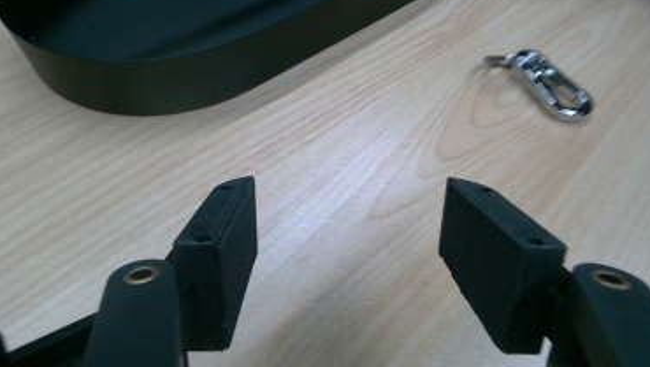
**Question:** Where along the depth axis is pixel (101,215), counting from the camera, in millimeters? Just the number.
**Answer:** 145

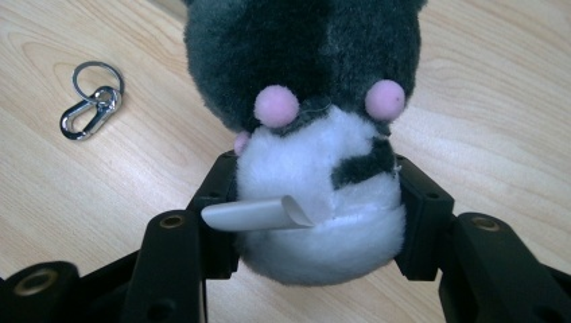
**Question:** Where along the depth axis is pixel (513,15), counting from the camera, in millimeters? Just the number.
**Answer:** 201

